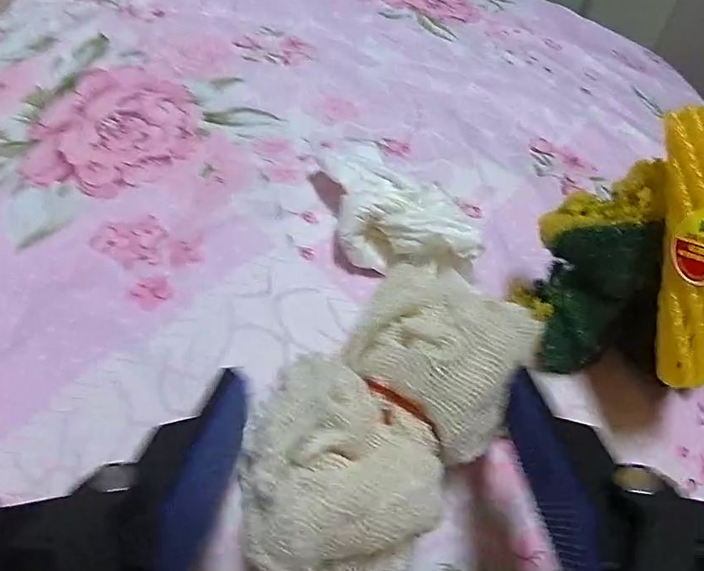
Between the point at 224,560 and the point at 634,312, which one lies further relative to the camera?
the point at 634,312

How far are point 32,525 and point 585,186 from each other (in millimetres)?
252

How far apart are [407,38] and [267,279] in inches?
8.25

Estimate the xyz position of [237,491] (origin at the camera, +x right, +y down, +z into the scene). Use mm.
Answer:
(-27, 48, 112)

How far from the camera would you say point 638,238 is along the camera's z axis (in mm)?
130

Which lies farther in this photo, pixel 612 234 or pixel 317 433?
pixel 612 234

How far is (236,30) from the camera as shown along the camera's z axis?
25.3 centimetres

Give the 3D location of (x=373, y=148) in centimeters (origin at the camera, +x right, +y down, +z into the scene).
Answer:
(0.9, -5.8, 21.3)

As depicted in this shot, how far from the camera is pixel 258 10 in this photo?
275mm

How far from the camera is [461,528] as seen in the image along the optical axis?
4.71 inches

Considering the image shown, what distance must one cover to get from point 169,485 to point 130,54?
216 millimetres

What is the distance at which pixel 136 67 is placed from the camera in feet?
0.695

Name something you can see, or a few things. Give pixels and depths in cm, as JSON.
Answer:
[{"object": "cream cotton rag", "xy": [398, 425], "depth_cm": 10.6}, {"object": "floral tabletop", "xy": [37, 215], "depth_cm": 15.1}, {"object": "white tissue wad", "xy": [406, 220], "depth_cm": 16.1}]

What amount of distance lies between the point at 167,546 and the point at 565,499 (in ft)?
0.216

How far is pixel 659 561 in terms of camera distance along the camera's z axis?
0.055 m

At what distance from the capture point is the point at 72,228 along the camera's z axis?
152mm

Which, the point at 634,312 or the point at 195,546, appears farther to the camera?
the point at 634,312

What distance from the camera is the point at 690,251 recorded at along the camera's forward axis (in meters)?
0.114
